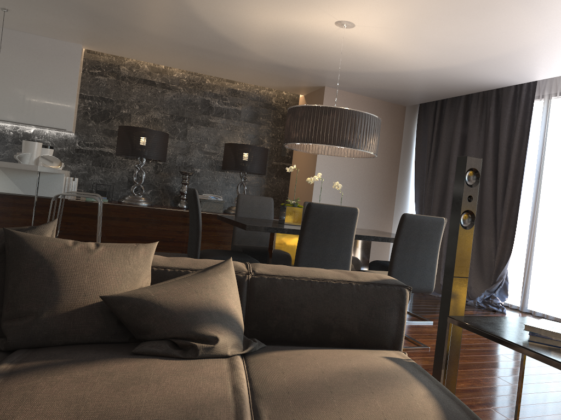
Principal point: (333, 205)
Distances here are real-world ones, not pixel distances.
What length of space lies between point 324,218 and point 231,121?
4.19m

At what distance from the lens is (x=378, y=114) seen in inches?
266

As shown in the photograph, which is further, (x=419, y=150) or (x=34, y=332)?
(x=419, y=150)

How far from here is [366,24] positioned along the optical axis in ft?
13.3

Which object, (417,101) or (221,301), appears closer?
(221,301)

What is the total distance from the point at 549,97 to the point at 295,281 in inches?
182

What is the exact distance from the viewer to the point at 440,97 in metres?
6.20

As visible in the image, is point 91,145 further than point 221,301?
Yes

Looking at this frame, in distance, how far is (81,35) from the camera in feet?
17.4

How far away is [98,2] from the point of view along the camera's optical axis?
425 cm

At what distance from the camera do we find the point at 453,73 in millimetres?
5109

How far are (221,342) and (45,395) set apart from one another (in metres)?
0.50

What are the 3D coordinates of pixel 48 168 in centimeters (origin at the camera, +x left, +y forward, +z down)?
(242, 409, -31)

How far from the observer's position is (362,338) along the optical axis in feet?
6.50

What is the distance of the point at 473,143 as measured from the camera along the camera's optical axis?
607cm

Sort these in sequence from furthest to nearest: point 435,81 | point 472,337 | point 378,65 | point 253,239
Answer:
point 435,81 > point 378,65 > point 253,239 > point 472,337

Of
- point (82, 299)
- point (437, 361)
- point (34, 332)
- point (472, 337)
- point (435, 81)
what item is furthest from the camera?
point (435, 81)

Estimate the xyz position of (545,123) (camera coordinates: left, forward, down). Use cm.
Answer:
(-241, 546, -92)

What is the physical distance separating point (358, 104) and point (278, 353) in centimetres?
530

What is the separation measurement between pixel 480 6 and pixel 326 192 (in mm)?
3416

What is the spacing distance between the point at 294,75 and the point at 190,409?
17.2 feet

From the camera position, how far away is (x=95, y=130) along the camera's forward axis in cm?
610

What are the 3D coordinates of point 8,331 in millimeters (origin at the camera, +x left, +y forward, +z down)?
(957, 1419, 371)
